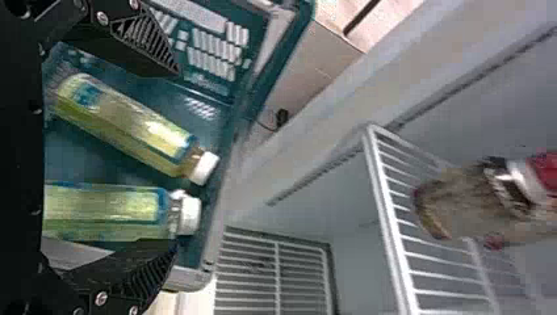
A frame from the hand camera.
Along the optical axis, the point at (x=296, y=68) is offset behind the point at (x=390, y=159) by 874 mm.
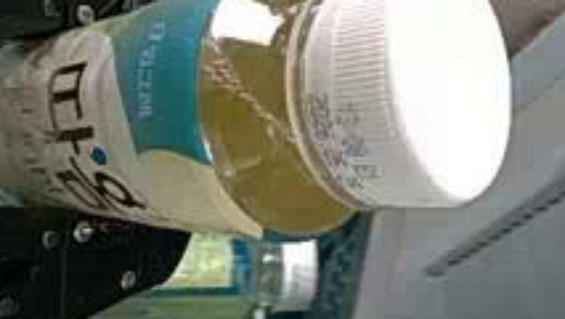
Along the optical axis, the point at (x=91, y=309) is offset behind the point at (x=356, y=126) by 59 mm.
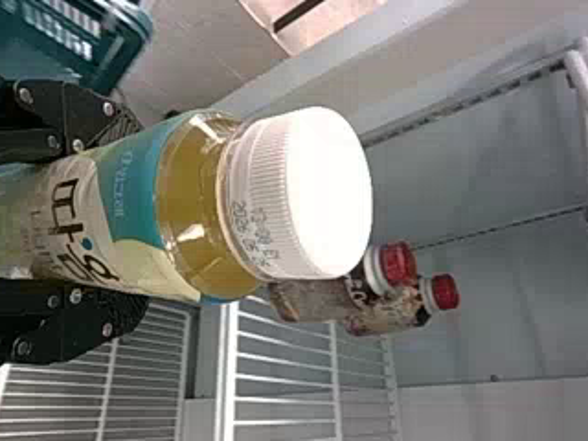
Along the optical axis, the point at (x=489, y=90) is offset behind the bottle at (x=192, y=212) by 221 mm.
